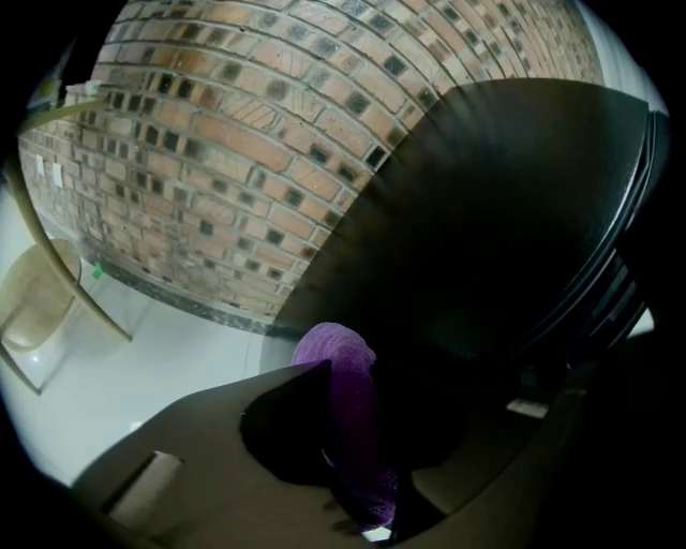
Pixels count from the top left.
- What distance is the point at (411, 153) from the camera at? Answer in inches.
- 9.8 in.
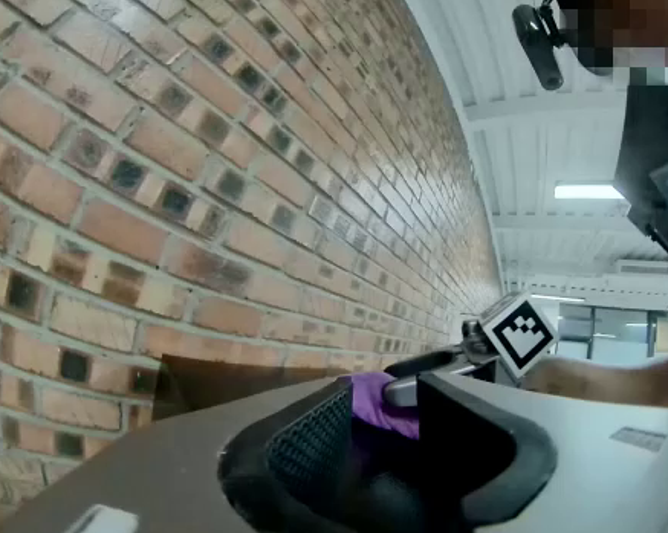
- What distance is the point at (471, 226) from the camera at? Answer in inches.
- 56.7 in.
